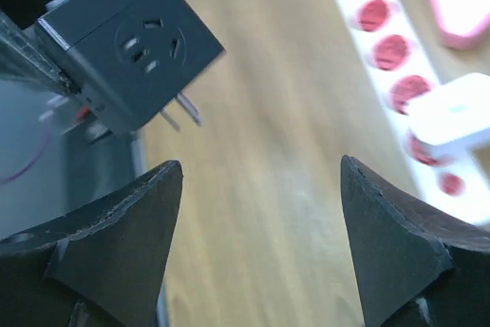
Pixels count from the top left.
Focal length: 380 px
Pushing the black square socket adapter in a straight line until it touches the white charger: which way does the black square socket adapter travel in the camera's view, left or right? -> right
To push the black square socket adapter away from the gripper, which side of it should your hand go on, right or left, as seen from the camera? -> right
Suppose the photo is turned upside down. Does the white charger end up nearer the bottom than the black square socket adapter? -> no
